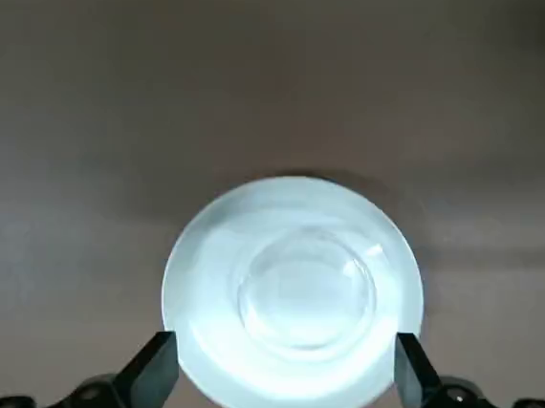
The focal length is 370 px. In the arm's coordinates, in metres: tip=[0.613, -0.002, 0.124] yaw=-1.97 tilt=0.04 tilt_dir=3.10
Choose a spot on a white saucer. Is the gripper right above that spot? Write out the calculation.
White saucer: at (292, 289)
Where the gripper would land: (297, 260)
Offset right in the image ≈ -0.004 m
Offset up in the image ≈ -0.022 m
Image right, in the arm's axes = (cos(yaw), sin(yaw)) = (cos(-1.97), sin(-1.97)) = (-0.389, -0.921)
Image up, in the arm's axes = (-sin(yaw), cos(yaw)) = (0.921, -0.389)
Move = offset right × image right + offset up × image up = -0.004 × (-0.389, -0.921) + (-0.022) × (0.921, -0.389) = (-0.019, 0.012) m
Target = tip + move = (0.613, -0.002) + (-0.019, 0.012) = (0.594, 0.010) m
Distance to move = √((-0.019)² + 0.012²) = 0.022 m
Lined up (within 0.02 m)? 0.022 ≥ 0.02, so no
